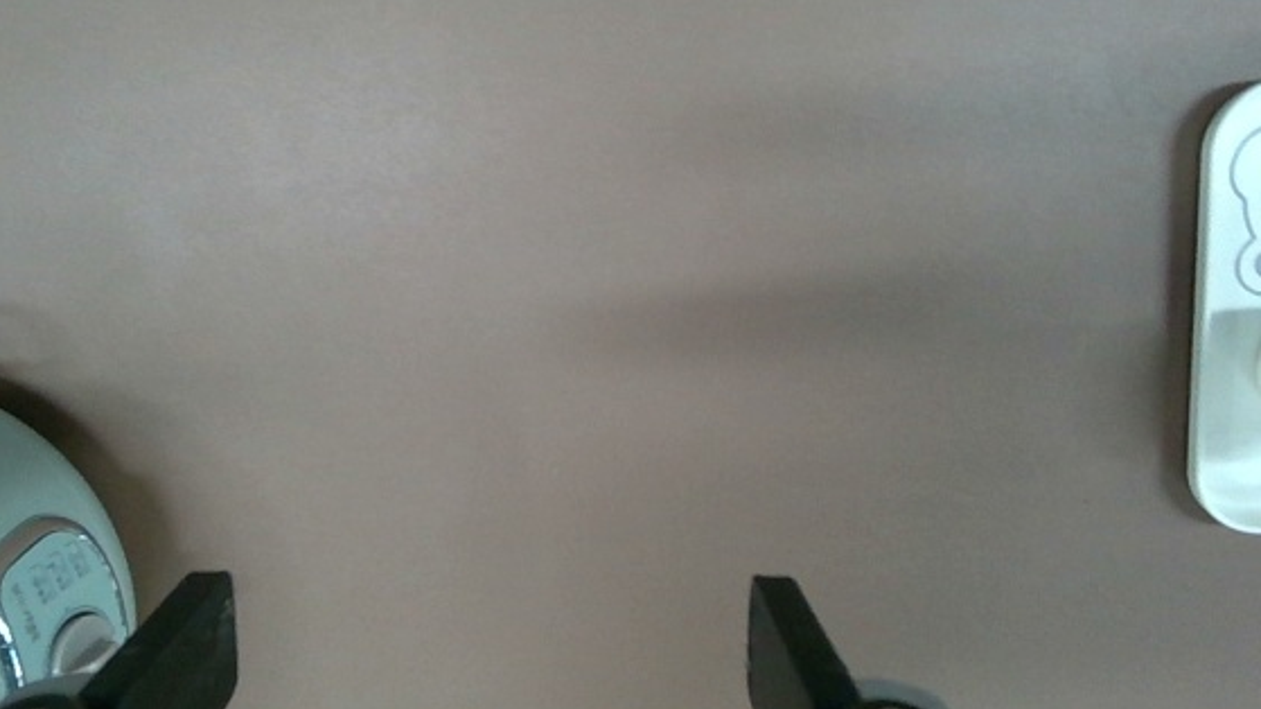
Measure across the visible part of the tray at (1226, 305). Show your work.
Physical span ≈ 20.4 cm
Edge pixels: (1222, 107), (1222, 522)
Apparent span = 522 - 107 = 415 px
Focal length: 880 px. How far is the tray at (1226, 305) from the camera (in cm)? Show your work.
Distance from the camera = focal length × physical span / apparent span = 880 × 20.4 / 415 = 43.3 cm
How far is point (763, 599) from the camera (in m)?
0.14
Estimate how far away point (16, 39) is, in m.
0.43
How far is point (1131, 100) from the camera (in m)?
0.41
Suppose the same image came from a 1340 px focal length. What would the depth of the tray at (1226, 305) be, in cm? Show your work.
Distance from the camera = focal length × physical span / apparent span = 1340 × 20.4 / 415 = 65.9 cm
